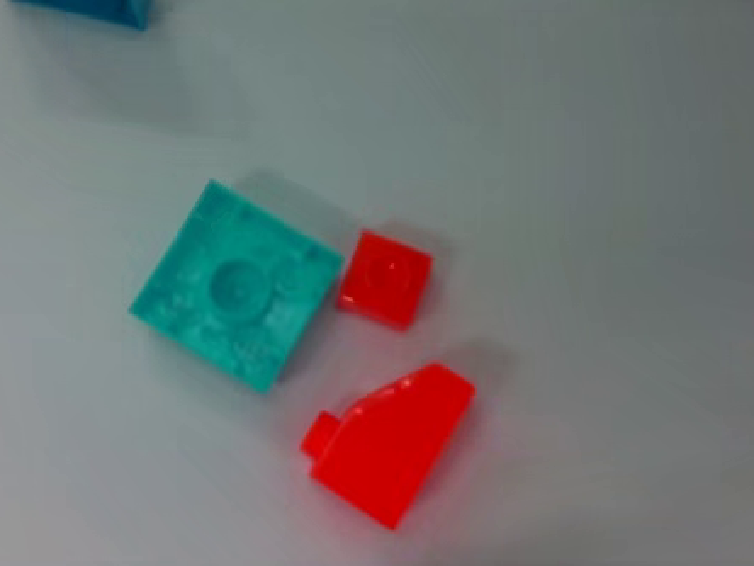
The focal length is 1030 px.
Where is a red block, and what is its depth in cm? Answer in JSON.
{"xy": [376, 454], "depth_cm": 19.9}
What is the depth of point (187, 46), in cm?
22.9
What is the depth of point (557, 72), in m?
0.228
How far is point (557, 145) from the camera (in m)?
0.224
